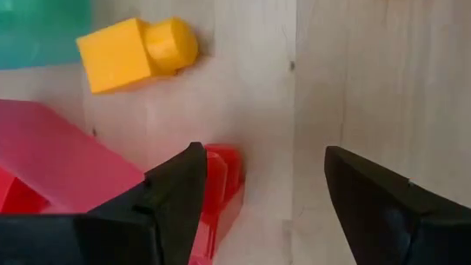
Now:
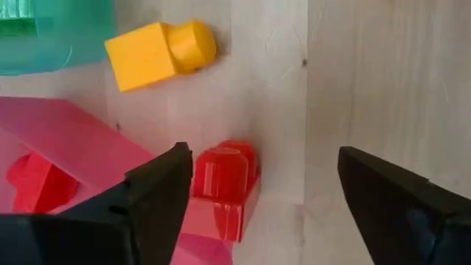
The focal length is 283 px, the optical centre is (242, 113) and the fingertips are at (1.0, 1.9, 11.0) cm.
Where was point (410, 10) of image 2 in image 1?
[405, 10]
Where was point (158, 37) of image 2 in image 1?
[133, 35]
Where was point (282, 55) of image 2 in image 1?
[269, 57]
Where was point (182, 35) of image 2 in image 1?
[160, 33]
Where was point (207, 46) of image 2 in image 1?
[186, 46]
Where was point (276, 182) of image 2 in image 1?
[262, 194]
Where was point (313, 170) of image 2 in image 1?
[302, 182]
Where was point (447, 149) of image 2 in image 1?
[448, 159]
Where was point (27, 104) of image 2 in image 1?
out of view
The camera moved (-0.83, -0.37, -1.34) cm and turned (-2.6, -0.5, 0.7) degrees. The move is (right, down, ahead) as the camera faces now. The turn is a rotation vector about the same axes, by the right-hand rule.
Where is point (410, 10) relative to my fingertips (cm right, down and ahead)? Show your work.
In image 1: (405, 10)
Lens distortion: small
Without the rotation = (405, 10) rotated by (2.6, 0.5, -0.7) degrees = (410, -7)
Parallax in y = -7 - 10 = -17 px
Pixels from centre = -7 - 113 = -120 px
Depth = (focal length * move down - pixels from centre * move ahead) / parallax = (283 * (-0.37) - (-120) * (-1.34)) / (-17) = (-104.71 - 160.8) / (-17) = -265.51 / (-17) = 15.6 cm
Right of the camera: about 9.4 cm
Down from the camera: about -5.8 cm
From the fingertips = (right, down, depth) - fingertips = (9.4, -5.8, 15.6) - (1.0, 1.9, 11.0) = (8.4, -7.7, 4.6) cm
Between the fingers? no
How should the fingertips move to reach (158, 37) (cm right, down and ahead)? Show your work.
In image 1: (133, 35)
Lens distortion: small
Without the rotation = (133, 35) rotated by (2.6, 0.5, -0.7) degrees = (133, 23)
Parallax in x = 133 - 158 = -25 px
Pixels from centre = 133 - 242 = -109 px
Depth = (focal length * move right - pixels from centre * move ahead) / parallax = (283 * (-0.83) - (-109) * (-1.34)) / (-25) = (-234.89 - 146.06) / (-25) = -380.95 / (-25) = 15.2 cm
Right of the camera = (x - centre x) * depth / focal length = (158 - 242) * 15.2 / 283 = -4.5 cm
Down from the camera = (y - centre y) * depth / focal length = (37 - 113) * 15.2 / 283 = -4.1 cm
From the fingertips = (right, down, depth) - fingertips = (-4.5, -4.1, 15.2) - (1.0, 1.9, 11.0) = (-5.5, -6.0, 4.2) cm
Between the fingers? no
